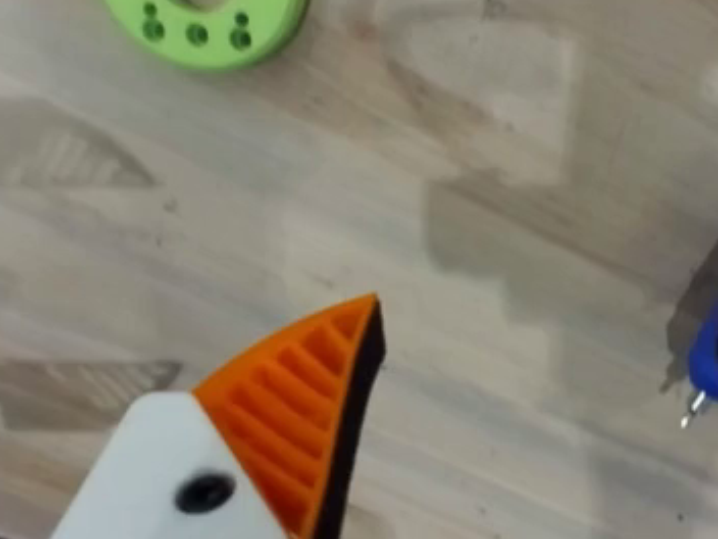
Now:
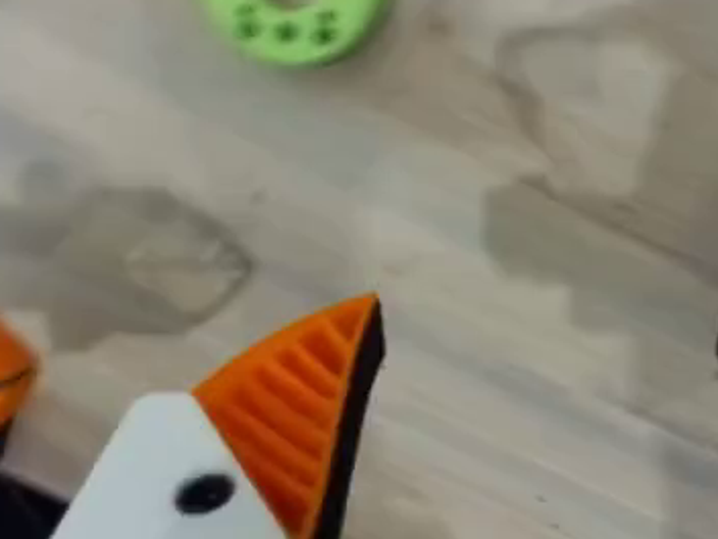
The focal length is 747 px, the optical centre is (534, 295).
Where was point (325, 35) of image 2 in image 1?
[241, 39]
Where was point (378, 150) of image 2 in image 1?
[302, 159]
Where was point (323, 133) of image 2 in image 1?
[242, 140]
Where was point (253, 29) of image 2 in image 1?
[161, 31]
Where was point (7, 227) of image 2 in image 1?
out of view
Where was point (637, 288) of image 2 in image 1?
[576, 303]
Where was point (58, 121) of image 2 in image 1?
out of view
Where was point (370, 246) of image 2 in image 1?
[295, 259]
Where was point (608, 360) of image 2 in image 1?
[547, 374]
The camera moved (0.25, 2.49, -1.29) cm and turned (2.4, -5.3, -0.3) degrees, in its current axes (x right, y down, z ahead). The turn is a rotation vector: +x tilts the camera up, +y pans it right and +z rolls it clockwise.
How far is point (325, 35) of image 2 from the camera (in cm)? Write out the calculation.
Match in image 1: (241, 39)
Lens distortion: small
Corrected for the turn = (241, 39) rotated by (-2.4, 5.3, 0.3) degrees = (323, 79)
Shift in y = 79 - 35 = 44 px
Pixels from centre = 79 - 295 = -216 px
Depth = (focal length * move down - pixels from centre * move ahead) / shift = (747 * 2.49 - (-216) * (-1.29)) / 44 = (1860.03 - 278.64) / 44 = 1581.39 / 44 = 35.9 cm
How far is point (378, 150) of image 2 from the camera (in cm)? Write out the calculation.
Match in image 1: (302, 159)
Lens distortion: small
Corrected for the turn = (302, 159) rotated by (-2.4, 5.3, 0.3) degrees = (378, 193)
Shift in y = 193 - 150 = 43 px
Pixels from centre = 193 - 295 = -102 px
Depth = (focal length * move down - pixels from centre * move ahead) / shift = (747 * 2.49 - (-102) * (-1.29)) / 43 = (1860.03 - 131.58) / 43 = 1728.45 / 43 = 40.2 cm
